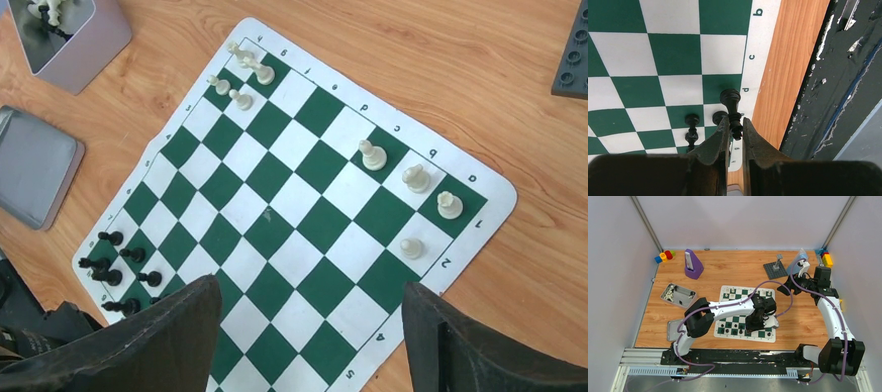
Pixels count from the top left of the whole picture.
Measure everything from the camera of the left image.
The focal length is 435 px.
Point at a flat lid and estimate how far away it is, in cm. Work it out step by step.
Position in the image: (24, 162)
Opposite edges: (4, 209), (47, 122)
Size in the image = √((47 - 4)² + (209 - 122)²) = 97 px
Physical size ≈ 12.6 cm
Distance = focal length × physical size / size in the image = 435 × 12.6 / 97 = 56.5 cm
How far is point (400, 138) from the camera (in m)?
0.351
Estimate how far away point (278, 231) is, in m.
0.381
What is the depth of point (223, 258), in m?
0.400
